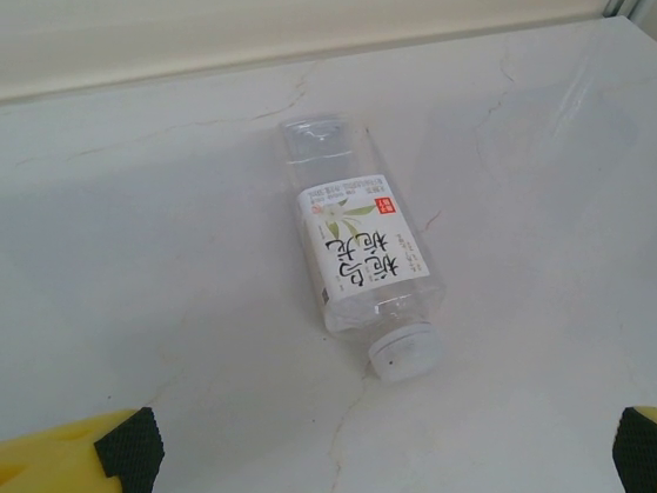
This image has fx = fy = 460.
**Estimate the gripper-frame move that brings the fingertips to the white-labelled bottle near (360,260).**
left 1.2 centimeters, down 4.4 centimeters and forward 17.0 centimeters

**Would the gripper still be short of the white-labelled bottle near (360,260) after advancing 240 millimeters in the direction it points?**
no

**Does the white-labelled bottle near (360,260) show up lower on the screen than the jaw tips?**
no

